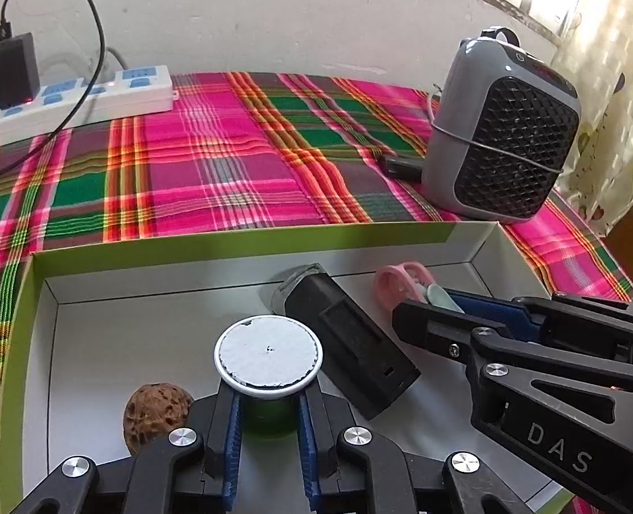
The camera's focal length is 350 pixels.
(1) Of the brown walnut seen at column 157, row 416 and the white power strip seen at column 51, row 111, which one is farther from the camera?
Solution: The white power strip lies farther out.
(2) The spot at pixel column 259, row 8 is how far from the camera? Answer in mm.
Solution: Roughly 367 millimetres from the viewpoint.
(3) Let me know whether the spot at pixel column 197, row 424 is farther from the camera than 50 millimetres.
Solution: Yep.
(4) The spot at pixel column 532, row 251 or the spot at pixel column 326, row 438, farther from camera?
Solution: The spot at pixel column 532, row 251 sits farther back.
